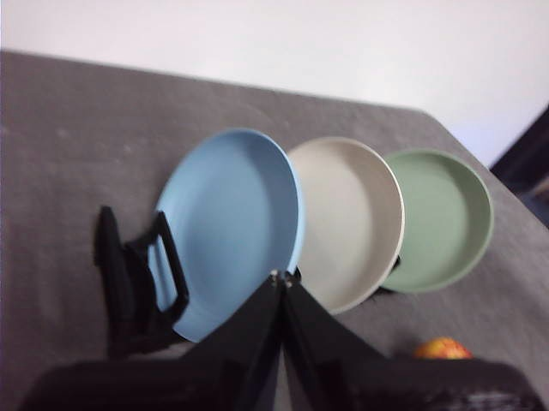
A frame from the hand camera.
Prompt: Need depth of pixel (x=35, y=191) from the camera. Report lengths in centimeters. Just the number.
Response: 44.3

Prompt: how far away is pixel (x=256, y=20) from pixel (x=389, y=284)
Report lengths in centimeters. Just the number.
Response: 54.3

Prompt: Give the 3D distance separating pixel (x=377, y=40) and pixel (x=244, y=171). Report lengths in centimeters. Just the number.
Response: 66.1

